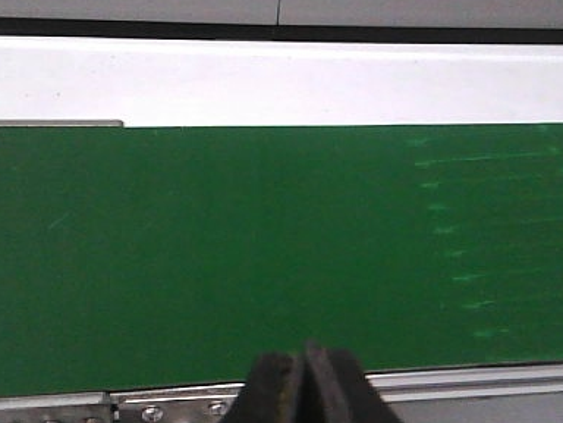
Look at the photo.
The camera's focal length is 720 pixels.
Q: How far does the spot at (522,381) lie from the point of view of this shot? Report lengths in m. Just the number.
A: 0.29
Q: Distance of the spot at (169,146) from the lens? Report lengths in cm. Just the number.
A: 36
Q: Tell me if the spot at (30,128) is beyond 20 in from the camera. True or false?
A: false
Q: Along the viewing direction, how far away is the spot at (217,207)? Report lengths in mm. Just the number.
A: 336
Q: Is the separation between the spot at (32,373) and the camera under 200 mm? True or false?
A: false
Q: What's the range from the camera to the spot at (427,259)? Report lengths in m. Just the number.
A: 0.32
